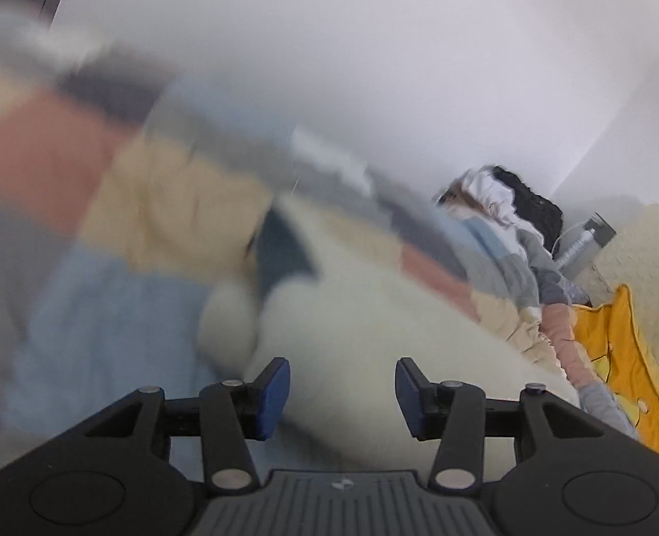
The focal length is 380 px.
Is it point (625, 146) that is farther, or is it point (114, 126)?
point (625, 146)

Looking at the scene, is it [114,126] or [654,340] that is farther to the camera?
[654,340]

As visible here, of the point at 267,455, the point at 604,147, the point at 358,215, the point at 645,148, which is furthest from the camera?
the point at 604,147

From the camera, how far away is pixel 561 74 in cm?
111.6

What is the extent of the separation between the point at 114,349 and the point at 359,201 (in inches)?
19.27

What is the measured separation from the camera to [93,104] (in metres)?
0.406

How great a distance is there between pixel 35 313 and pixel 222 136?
1.375ft

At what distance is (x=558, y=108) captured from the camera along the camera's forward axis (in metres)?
1.210

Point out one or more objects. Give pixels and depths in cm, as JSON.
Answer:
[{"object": "quilt", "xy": [92, 315], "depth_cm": 20.1}]

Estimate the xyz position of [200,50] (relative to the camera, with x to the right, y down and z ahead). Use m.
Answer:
(-0.404, -0.672, 0.991)

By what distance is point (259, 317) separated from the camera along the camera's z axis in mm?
248

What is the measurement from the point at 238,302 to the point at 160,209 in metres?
0.138

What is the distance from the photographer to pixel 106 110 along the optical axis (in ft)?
1.355

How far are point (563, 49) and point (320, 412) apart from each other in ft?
4.968

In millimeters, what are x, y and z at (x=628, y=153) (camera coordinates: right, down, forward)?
(1198, -478, 1135)

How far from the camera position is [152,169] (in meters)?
0.372

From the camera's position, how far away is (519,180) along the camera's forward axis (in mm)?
1320

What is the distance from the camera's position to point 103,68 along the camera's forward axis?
49.6 centimetres
